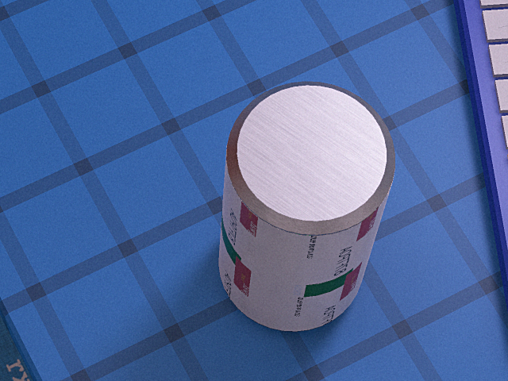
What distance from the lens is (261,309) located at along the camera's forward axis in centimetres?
68.3

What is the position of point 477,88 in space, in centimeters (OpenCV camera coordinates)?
(10.6, -4.8, 74.4)

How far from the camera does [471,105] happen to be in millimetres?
753

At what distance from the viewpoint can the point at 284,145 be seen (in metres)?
0.606

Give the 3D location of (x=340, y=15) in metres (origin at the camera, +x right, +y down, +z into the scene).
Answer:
(0.042, -0.086, 0.772)

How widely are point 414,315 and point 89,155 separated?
0.169 metres

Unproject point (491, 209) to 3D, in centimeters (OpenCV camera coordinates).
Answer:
(11.0, 0.9, 72.7)

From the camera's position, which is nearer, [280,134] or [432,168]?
[280,134]

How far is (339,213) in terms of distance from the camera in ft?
1.955

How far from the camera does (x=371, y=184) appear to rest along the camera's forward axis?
60.1 centimetres

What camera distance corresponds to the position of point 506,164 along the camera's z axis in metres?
0.728

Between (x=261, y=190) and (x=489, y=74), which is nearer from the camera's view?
(x=261, y=190)

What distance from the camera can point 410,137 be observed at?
29.40 inches

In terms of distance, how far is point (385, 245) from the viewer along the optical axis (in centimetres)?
72.4

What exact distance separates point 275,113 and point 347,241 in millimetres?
57

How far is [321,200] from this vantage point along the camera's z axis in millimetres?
598

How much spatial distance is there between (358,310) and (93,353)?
0.121 m

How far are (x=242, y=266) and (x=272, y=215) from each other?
0.064m

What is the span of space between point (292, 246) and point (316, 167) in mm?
32
